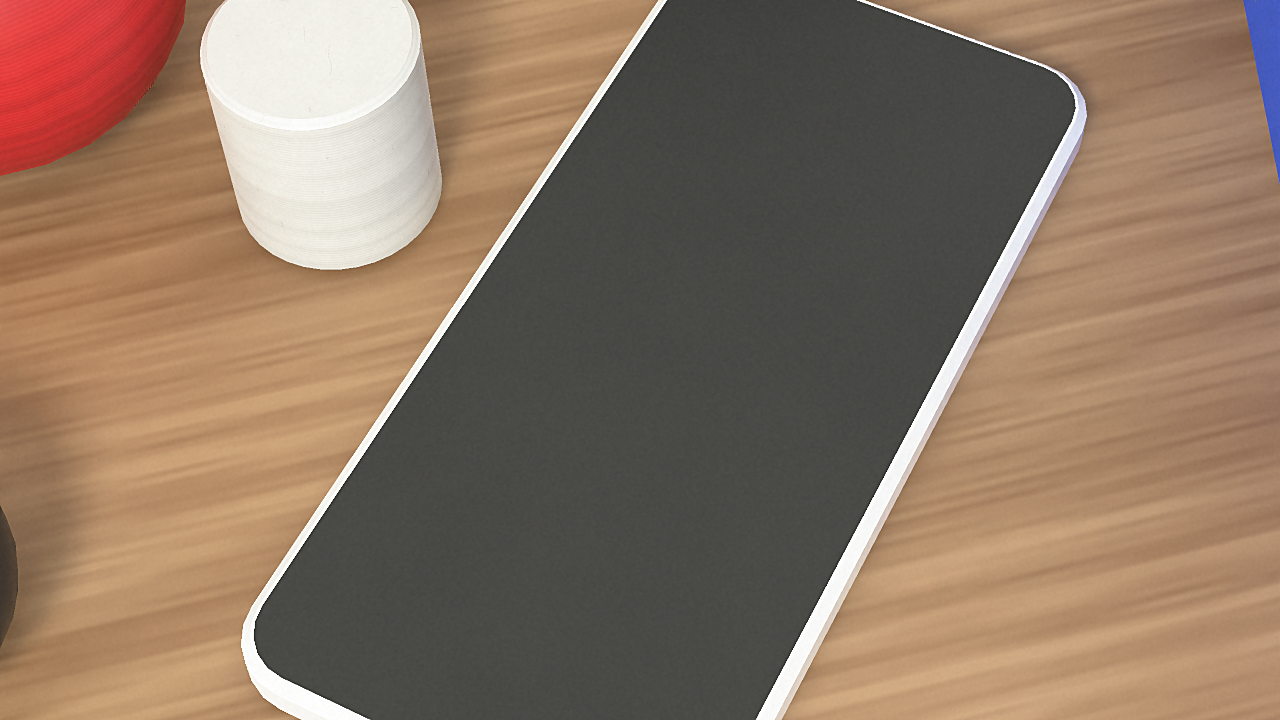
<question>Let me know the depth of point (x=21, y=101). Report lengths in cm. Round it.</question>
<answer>approx. 36 centimeters</answer>
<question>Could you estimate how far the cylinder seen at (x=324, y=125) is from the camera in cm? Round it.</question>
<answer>approx. 36 centimeters</answer>
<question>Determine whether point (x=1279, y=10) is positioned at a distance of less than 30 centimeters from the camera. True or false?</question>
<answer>false</answer>
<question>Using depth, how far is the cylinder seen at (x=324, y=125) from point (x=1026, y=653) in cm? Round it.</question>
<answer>approx. 13 centimeters</answer>
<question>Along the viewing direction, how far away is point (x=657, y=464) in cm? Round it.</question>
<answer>approx. 35 centimeters</answer>
